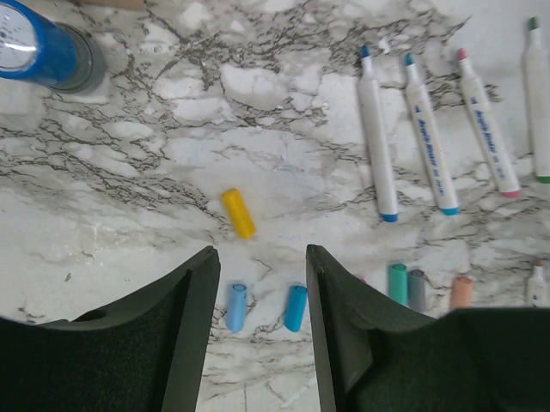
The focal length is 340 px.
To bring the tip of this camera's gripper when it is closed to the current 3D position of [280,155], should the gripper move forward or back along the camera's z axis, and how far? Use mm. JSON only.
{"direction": "forward", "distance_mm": 62}

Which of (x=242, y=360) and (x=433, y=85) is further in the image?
(x=242, y=360)

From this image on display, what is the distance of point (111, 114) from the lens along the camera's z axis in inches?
7.41

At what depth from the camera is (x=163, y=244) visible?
0.700 feet

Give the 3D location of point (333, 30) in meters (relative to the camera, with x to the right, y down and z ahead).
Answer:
(0.032, -0.106, 0.196)

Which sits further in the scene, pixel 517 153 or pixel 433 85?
pixel 517 153

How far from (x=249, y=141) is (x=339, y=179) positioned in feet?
0.21

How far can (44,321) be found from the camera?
21.4 cm

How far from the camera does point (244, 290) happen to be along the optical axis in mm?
223

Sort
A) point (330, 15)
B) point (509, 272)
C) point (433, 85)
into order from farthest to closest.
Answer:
point (509, 272) → point (433, 85) → point (330, 15)

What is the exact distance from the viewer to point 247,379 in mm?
252

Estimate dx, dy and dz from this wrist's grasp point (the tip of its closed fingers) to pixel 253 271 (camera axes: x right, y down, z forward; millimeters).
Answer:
(-9, 23, 80)

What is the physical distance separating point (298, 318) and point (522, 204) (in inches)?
7.43

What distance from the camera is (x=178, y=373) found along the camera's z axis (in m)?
0.09

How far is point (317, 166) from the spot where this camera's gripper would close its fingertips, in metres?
0.09

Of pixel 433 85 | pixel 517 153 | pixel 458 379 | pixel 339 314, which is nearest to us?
pixel 458 379

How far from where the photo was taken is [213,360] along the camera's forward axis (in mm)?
243

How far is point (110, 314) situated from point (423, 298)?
0.23m

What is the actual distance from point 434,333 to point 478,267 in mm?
264

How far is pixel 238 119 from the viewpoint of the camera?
0.658ft

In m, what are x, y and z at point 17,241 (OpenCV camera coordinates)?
(-0.155, 0.018, 0.198)

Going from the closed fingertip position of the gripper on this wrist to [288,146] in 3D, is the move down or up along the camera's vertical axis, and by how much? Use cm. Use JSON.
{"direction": "up", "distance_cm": 5.8}

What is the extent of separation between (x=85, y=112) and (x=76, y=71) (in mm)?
37

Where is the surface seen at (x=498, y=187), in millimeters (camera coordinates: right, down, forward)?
(159, -17, 242)

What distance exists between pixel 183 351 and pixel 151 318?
0.080 feet

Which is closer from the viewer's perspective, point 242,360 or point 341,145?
point 341,145

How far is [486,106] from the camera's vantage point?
0.21 m
